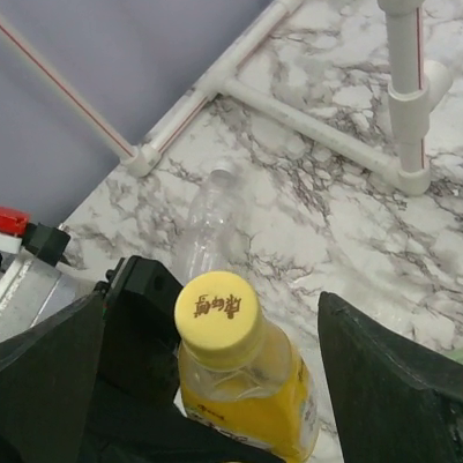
how wide the yellow cap at pixel <218, 316> is (meters)?
0.028 m.
Quick one: depth of the yellow plastic bottle at pixel <244, 379> (meters)?
0.179 m.
